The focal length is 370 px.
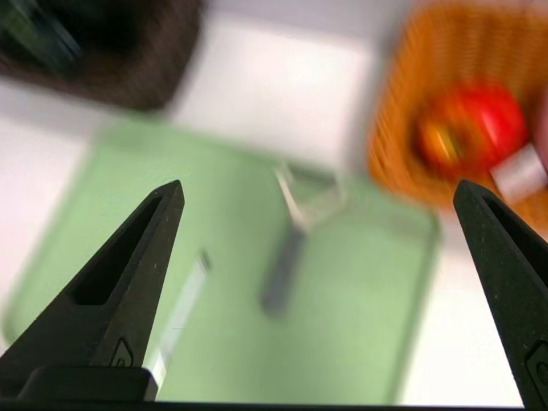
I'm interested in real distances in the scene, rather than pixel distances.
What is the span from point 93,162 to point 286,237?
239 mm

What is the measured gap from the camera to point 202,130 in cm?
42.4

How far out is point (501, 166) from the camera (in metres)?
0.319

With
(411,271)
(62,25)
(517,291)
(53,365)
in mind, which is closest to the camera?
(53,365)

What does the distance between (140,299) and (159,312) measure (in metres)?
0.289

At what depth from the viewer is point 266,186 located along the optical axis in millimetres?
392

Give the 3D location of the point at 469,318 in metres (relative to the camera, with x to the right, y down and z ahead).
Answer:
(0.177, 0.102, 0.328)

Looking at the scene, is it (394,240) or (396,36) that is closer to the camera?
(394,240)

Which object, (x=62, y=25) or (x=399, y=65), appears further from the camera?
(x=62, y=25)

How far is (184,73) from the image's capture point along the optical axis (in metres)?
0.441

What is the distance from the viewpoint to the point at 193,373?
0.336m

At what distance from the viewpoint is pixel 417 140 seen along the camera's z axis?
34.2 cm

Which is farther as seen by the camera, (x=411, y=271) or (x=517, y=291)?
(x=411, y=271)

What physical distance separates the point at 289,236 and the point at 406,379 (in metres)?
0.165

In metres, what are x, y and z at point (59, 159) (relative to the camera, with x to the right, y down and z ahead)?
(-0.248, -0.053, 0.437)

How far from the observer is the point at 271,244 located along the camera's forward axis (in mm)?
370

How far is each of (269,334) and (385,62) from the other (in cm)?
32.3

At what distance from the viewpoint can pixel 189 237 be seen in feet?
1.256

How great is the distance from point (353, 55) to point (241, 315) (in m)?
0.318

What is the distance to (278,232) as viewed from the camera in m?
0.373

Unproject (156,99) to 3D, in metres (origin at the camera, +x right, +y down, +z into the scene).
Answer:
(-0.125, -0.114, 0.404)

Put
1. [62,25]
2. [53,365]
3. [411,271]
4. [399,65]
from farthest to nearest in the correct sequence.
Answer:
[62,25]
[411,271]
[399,65]
[53,365]

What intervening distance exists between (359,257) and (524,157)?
172mm
